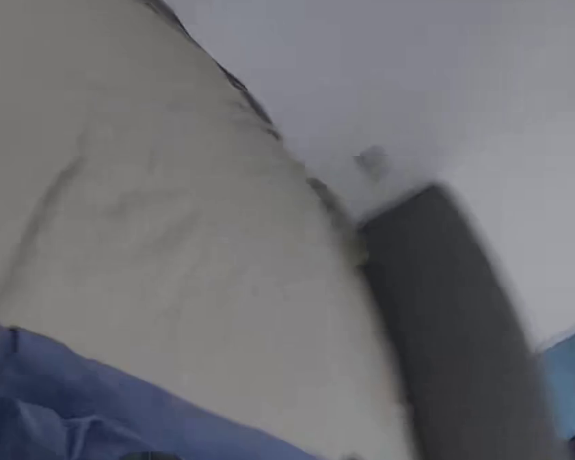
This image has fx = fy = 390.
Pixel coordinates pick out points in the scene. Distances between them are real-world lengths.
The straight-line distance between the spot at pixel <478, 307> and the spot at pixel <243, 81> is 1.11 m.
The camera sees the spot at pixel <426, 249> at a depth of 1.55 m.
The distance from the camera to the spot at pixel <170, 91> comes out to 0.57 m.
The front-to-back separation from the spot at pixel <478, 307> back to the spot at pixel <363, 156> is 0.28 m.
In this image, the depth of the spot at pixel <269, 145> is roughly 1.15 m.
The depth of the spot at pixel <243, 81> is 1.27 m.
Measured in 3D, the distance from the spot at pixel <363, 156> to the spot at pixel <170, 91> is 1.12 m.
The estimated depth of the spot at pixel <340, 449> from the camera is 0.50 m.
